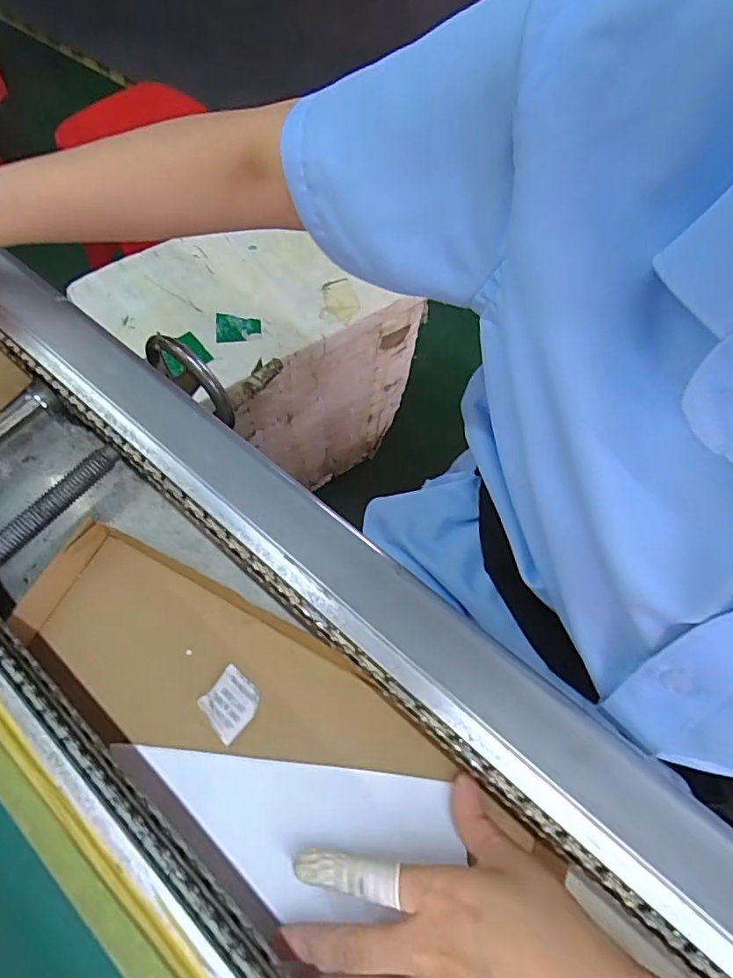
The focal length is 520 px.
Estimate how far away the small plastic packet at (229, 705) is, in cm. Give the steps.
Opposite edges: (250, 680), (210, 727)
Actual size ≈ 4.1 cm
Size in pixels = √((250 - 210)² + (727 - 680)²) = 62 px
Distance from the camera = focal length × actual size / size in pixels = 520 × 4.1 / 62 = 34.4 cm
